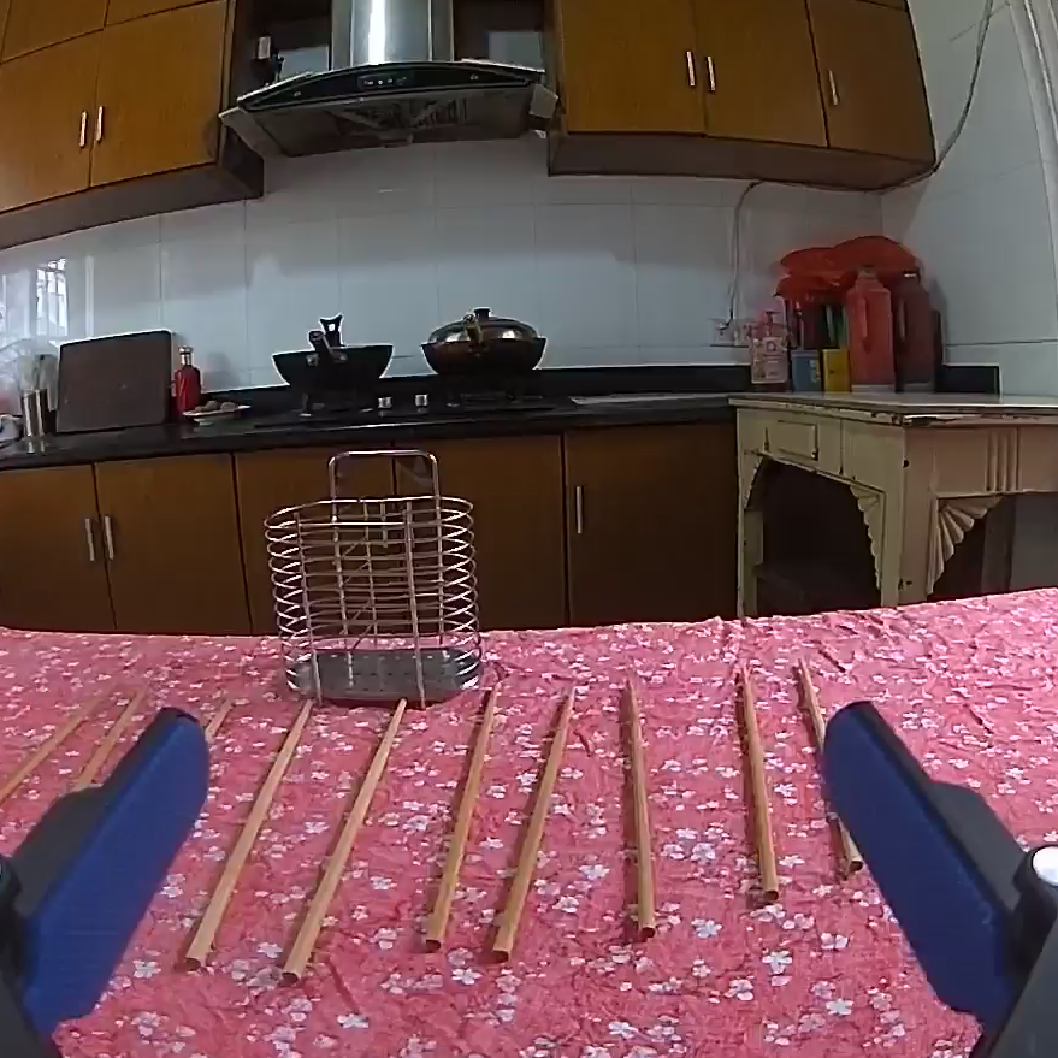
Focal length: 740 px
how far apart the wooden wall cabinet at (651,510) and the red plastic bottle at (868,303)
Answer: About 34.1 inches apart.
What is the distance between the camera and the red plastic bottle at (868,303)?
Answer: Looks like 71.1 inches.
